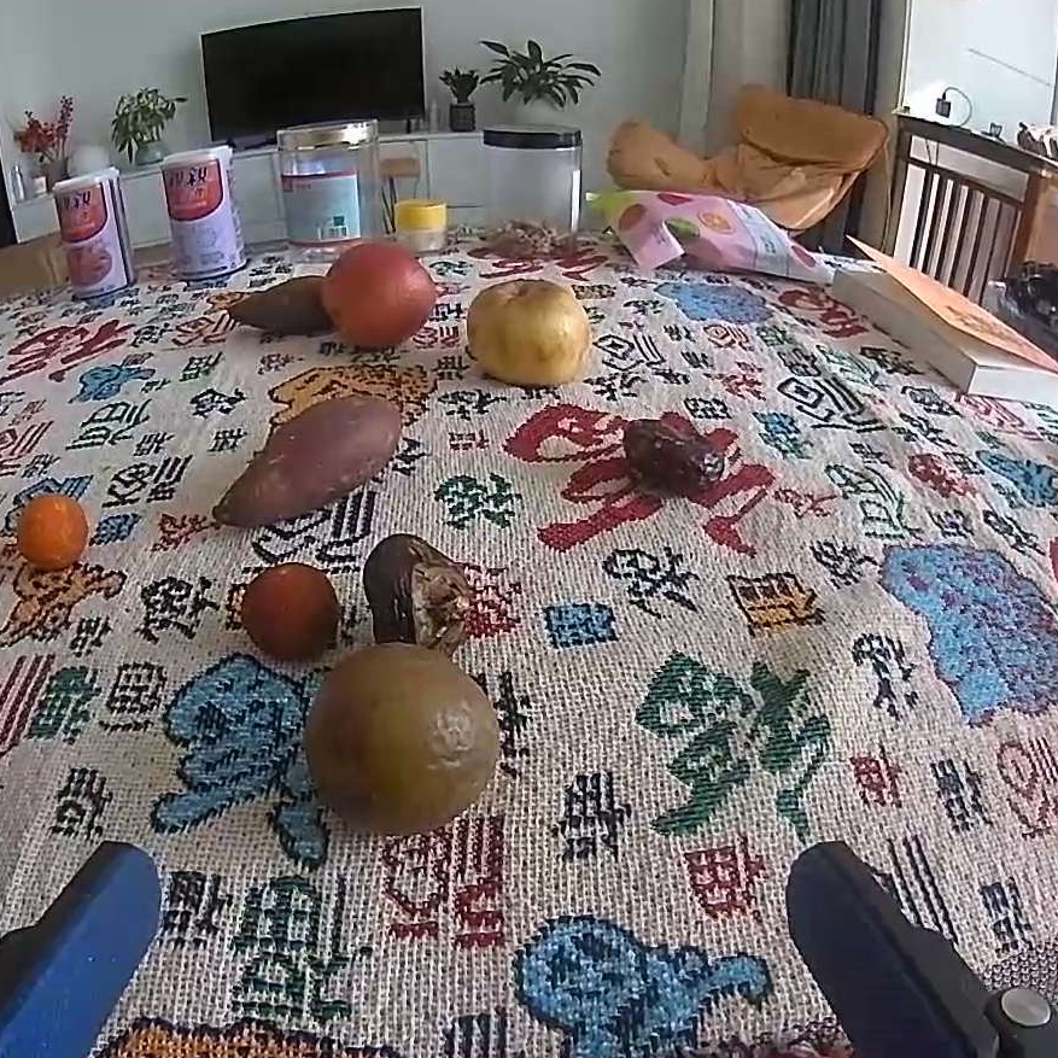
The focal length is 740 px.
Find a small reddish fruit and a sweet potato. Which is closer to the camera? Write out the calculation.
Small reddish fruit: at (290, 612), depth ≈ 22.9 cm
Sweet potato: at (313, 461), depth ≈ 28.7 cm
Depths: 22.9 < 28.7
Closer to the camera: small reddish fruit
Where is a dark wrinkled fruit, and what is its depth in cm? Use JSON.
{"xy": [414, 592], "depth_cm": 21.6}
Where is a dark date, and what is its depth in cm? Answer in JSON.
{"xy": [668, 455], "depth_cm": 29.5}
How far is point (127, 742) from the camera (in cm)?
21.7
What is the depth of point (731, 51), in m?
2.022
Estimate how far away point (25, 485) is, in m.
0.339
